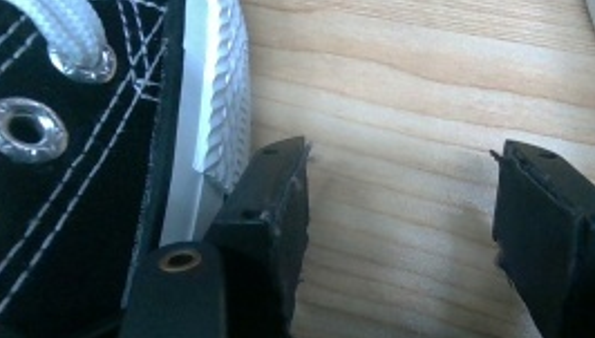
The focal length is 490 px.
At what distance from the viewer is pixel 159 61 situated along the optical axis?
90 millimetres

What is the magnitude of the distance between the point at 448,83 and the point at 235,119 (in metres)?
0.06

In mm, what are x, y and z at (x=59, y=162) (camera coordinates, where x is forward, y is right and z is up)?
(73, -34, 1)

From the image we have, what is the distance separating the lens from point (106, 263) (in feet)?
0.21

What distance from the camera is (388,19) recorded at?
0.14 meters

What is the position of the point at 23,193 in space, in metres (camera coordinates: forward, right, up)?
(0.069, -0.036, -0.003)

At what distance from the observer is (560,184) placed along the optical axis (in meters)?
0.07

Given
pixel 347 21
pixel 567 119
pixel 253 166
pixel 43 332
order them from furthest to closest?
1. pixel 347 21
2. pixel 567 119
3. pixel 253 166
4. pixel 43 332

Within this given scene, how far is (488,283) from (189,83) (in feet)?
0.24

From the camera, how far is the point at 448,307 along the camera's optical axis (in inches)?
3.90

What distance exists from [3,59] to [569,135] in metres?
0.12

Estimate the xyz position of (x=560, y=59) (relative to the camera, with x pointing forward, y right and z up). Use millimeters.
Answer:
(128, 74, 31)

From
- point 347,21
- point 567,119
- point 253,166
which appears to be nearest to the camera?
point 253,166

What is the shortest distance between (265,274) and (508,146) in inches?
2.06

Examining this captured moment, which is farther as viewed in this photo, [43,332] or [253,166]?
[253,166]

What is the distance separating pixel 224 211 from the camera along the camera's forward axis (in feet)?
0.24

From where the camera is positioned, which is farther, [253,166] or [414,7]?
[414,7]

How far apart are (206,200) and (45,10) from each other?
0.04 metres

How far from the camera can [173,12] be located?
0.10 m

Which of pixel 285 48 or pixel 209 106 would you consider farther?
pixel 285 48

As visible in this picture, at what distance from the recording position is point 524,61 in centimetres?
12.8

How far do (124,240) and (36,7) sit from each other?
0.123 feet

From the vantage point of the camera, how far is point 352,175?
0.12 meters
